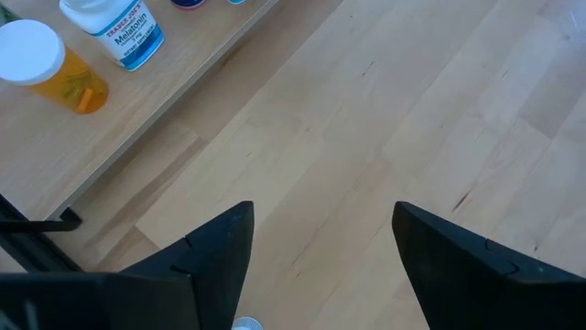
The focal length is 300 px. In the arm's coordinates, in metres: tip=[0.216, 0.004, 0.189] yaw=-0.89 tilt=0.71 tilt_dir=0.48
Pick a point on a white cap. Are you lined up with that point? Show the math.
White cap: pixel (46, 68)
Where the gripper would land if lowered vertically: (274, 252)
Error right in the picture ≈ -0.162 m
Error up in the picture ≈ 0.105 m
Picture right, in the arm's axes = (cos(yaw), sin(yaw)) = (cos(-0.89), sin(-0.89)) = (0.629, -0.777)
Picture up, in the arm's axes = (-sin(yaw), cos(yaw)) = (0.777, 0.629)
Move = error right × picture right + error up × picture up = -0.162 × (0.629, -0.777) + 0.105 × (0.777, 0.629) = (-0.020, 0.192) m
Goal = tip + move = (0.216, 0.004) + (-0.020, 0.192) = (0.196, 0.196) m
Distance to move = √((-0.020)² + 0.192²) = 0.193 m
Lined up (within 0.02 m)? 0.193 ≥ 0.02, so no
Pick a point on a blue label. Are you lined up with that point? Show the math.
Blue label: pixel (119, 33)
Where the gripper would land if lowered vertically: (274, 252)
Error right in the picture ≈ -0.129 m
Error up in the picture ≈ 0.149 m
Picture right, in the arm's axes = (cos(yaw), sin(yaw)) = (cos(-0.89), sin(-0.89)) = (0.629, -0.777)
Picture up, in the arm's axes = (-sin(yaw), cos(yaw)) = (0.777, 0.629)
Move = error right × picture right + error up × picture up = -0.129 × (0.629, -0.777) + 0.149 × (0.777, 0.629) = (0.035, 0.194) m
Goal = tip + move = (0.216, 0.004) + (0.035, 0.194) = (0.251, 0.198) m
Distance to move = √(0.035² + 0.194²) = 0.197 m
Lined up (within 0.02 m)? 0.197 ≥ 0.02, so no
